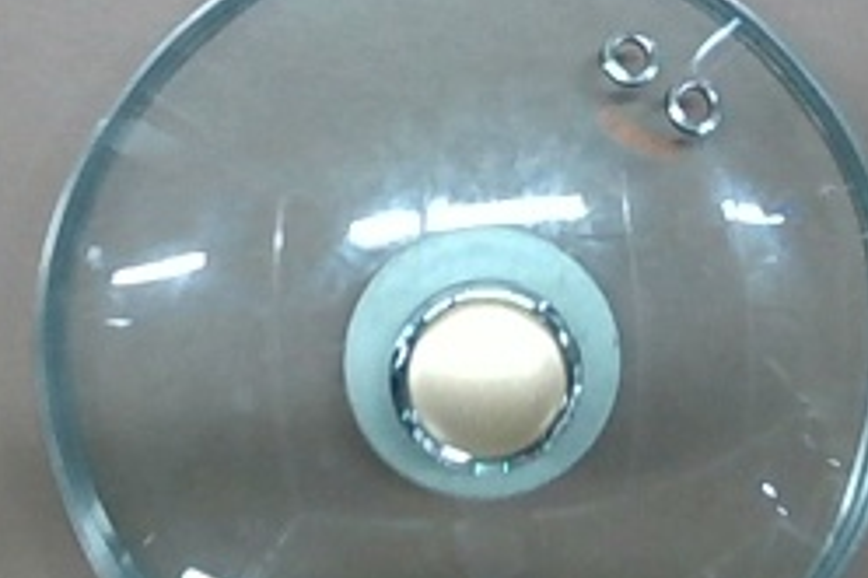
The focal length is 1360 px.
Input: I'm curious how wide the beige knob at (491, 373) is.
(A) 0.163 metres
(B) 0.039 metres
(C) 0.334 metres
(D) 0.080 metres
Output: B
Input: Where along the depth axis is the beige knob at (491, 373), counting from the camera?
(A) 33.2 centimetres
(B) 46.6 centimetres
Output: A
